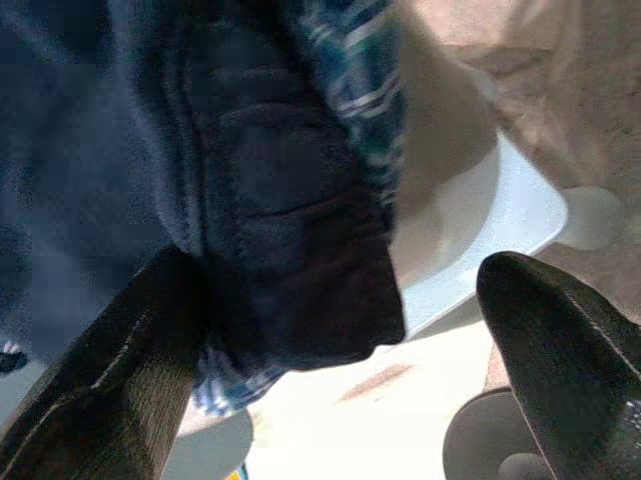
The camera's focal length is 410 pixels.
**Question:** From the camera's point of view, which is nearer: the spot at column 322, row 175 or the spot at column 633, row 109? Reply in plain English.
**Answer:** In the comparison between the spot at column 322, row 175 and the spot at column 633, row 109, the closer to the camera is the spot at column 322, row 175.

**Question:** which is deeper the spot at column 314, row 151 or the spot at column 587, row 387
Reply in plain English.
**Answer:** Comparing the spot at column 314, row 151 with the spot at column 587, row 387, the object at greater depth is the spot at column 314, row 151.

**Question:** Which object lies further away from the lens, the spot at column 7, row 218 or the spot at column 215, row 224? Reply in plain English.
**Answer:** Comparing how far the spot at column 7, row 218 and the spot at column 215, row 224 are from the camera, the farther is the spot at column 7, row 218.

**Question:** Q: distance between the spot at column 322, row 175 and the spot at column 633, row 109? Reply in plain English.
**Answer:** Between the spot at column 322, row 175 and the spot at column 633, row 109, the distance is 63.7 cm.

**Question:** The spot at column 215, row 224 and the spot at column 587, row 387: distance? Reply in plain English.
**Answer:** From the spot at column 215, row 224 to the spot at column 587, row 387 it is 7.2 cm.

**Question:** What's the camera depth reading for the spot at column 594, row 465? Reply in plain English.
**Answer:** The range from the camera to the spot at column 594, row 465 is 6.3 cm.

